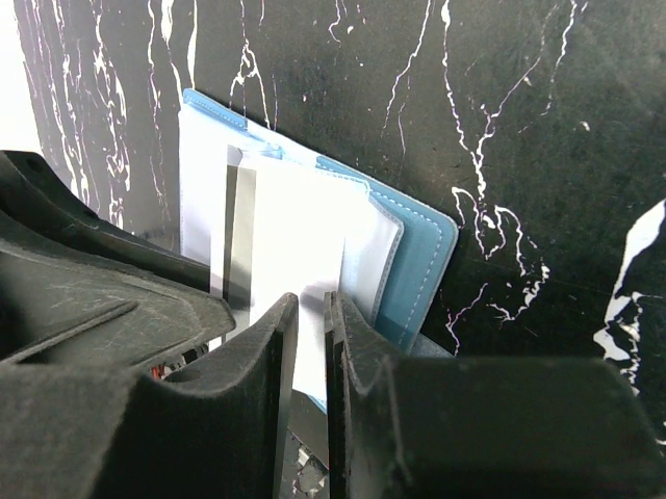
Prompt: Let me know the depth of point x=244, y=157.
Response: 15.4 cm.

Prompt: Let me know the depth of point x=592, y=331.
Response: 9.6 cm.

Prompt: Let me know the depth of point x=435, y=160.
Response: 11.5 cm.

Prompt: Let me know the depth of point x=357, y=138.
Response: 13.3 cm.

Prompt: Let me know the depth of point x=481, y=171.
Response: 10.6 cm.

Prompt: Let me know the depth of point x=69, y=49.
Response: 31.8 cm.

